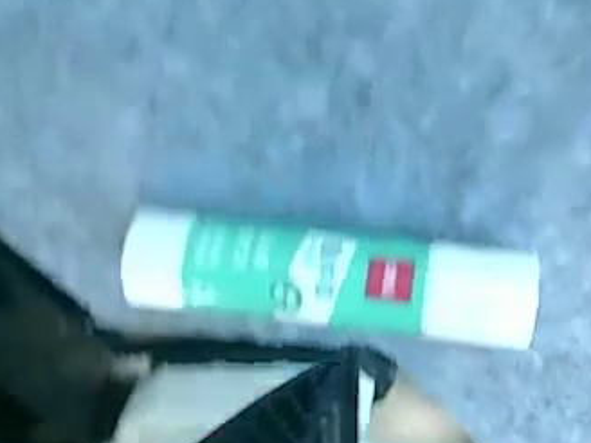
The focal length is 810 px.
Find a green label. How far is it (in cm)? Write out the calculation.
Location: (330, 281)
Endpoints: (182, 263), (424, 288)
Span in the image = sqrt((424 - 182)**2 + (288 - 263)**2) = 243 px
Physical span ~ 4.9 cm
Distance = focal length * physical span / span in the image = 810 * 4.9 / 243 = 16.3 cm
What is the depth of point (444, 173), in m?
0.16
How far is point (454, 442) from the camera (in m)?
0.20
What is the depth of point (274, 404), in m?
0.11
